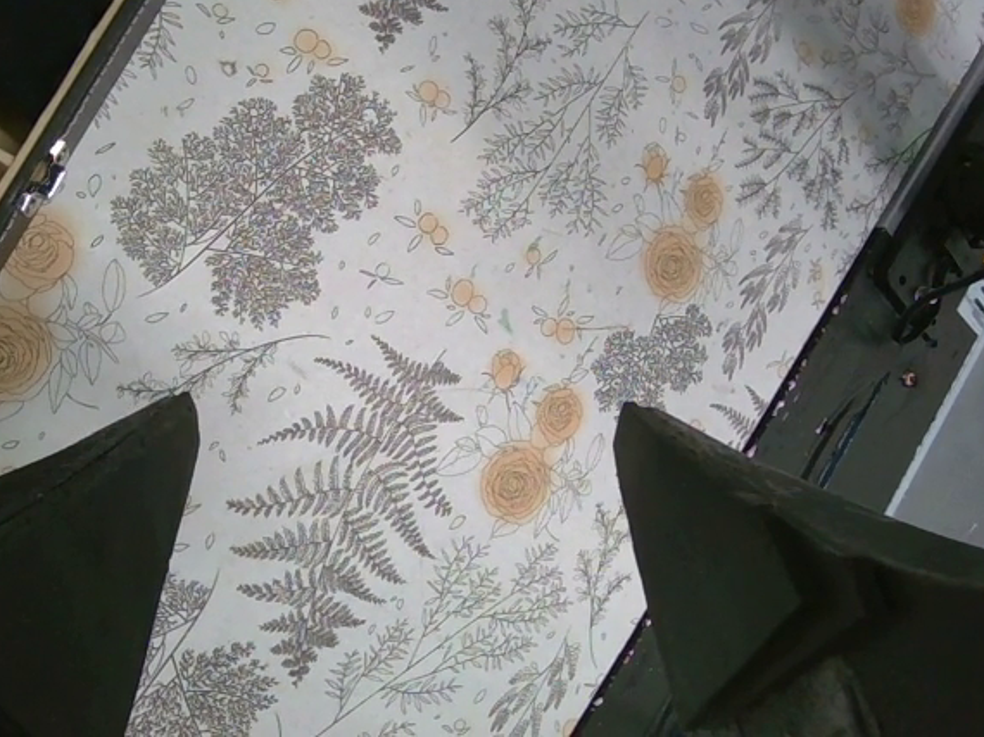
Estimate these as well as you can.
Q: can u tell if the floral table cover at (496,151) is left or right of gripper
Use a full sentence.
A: From the hand's current position, the floral table cover is to the right.
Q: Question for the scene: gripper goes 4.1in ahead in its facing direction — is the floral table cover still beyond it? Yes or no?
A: Yes.
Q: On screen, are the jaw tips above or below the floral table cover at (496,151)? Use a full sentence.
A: In the picture, the jaw tips are below the floral table cover at (496,151).
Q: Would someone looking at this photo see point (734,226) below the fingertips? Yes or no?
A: No.
